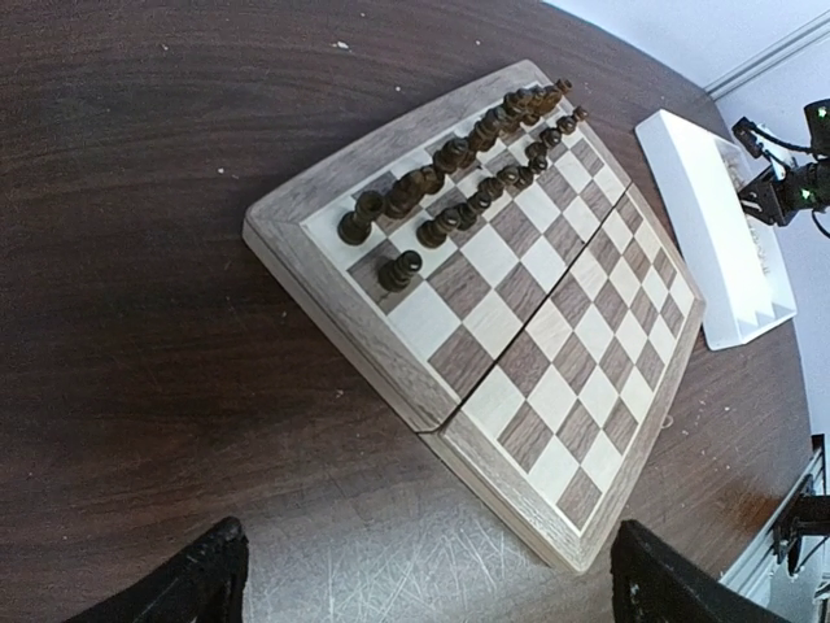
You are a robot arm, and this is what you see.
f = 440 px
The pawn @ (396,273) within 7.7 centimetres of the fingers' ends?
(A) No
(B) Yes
A
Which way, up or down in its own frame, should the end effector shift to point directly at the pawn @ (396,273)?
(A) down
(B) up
B
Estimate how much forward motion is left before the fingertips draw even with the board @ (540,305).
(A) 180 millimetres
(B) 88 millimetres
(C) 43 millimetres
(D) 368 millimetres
A
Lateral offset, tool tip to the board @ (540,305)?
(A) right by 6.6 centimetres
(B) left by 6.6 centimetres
A
